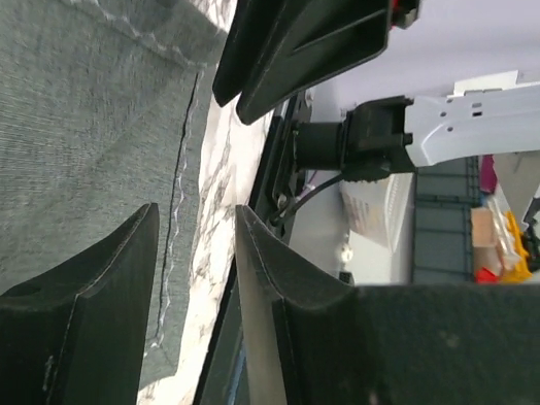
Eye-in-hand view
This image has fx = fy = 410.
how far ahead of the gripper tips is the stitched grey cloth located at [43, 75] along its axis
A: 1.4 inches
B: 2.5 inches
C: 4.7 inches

B

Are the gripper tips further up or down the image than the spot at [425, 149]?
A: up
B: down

B

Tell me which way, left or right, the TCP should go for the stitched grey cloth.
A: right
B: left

B

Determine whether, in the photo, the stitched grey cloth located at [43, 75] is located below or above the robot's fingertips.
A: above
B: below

A

